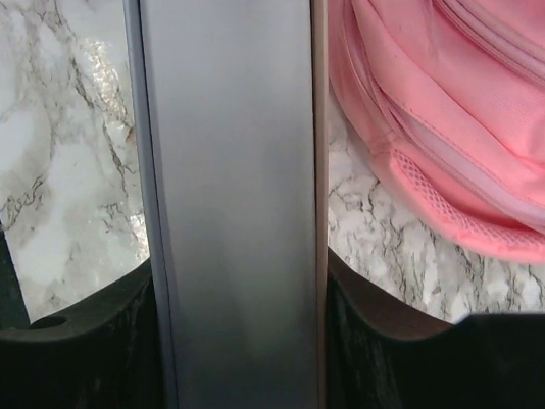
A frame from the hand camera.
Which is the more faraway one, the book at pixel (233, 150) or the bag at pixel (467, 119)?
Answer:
The bag
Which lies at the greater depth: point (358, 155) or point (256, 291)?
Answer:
Point (358, 155)
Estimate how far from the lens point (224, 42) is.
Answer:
8.5 centimetres
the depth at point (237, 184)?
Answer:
9.2 centimetres
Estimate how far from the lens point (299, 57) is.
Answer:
8.7 centimetres
